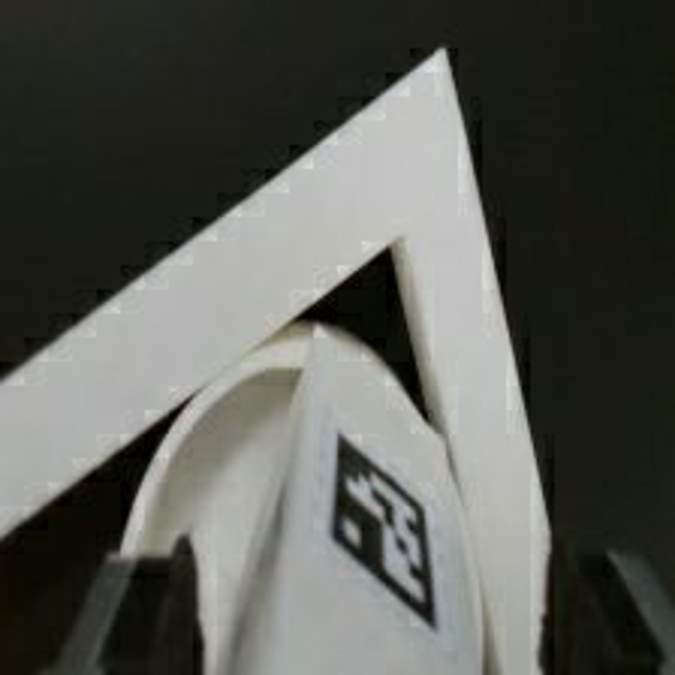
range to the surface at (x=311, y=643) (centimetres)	6.8
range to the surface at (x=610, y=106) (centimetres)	15.3
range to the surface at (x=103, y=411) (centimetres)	11.9
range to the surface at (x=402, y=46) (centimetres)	14.7
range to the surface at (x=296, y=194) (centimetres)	11.9
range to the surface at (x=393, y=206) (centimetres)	12.1
